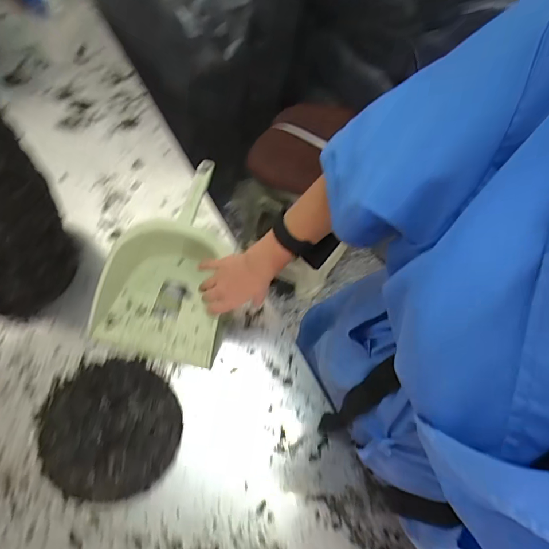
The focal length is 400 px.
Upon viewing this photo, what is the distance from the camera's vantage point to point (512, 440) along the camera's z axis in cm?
23.5

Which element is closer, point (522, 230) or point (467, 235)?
point (522, 230)

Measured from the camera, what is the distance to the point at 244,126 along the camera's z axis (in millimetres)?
1360

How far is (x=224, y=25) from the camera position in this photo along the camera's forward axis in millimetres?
1065

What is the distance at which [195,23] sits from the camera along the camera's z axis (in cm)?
104.0

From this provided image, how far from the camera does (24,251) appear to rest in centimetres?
63.1

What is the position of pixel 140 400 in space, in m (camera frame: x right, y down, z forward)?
(-0.211, 0.200, 0.629)

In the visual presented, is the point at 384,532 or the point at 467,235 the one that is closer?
the point at 467,235

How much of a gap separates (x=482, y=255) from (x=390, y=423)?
0.270m

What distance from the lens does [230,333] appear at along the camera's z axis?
0.703 meters

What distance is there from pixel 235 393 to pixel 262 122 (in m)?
1.002

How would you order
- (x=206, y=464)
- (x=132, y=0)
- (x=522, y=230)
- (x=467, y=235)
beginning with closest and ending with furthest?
(x=522, y=230) < (x=467, y=235) < (x=206, y=464) < (x=132, y=0)

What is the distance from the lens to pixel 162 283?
743 millimetres

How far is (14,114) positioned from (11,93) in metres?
0.139

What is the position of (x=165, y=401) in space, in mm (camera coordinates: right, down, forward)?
(-174, 203, 636)

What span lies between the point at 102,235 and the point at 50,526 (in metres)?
0.502

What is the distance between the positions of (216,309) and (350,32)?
85.4cm

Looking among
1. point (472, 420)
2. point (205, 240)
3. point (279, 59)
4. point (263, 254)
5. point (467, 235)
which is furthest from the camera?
point (279, 59)

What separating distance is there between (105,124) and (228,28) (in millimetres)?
452

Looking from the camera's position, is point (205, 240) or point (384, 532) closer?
point (384, 532)

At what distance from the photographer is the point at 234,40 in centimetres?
111.2

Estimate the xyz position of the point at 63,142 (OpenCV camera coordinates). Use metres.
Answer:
(-0.453, -0.283, 0.855)

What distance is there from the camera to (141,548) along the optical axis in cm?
56.4
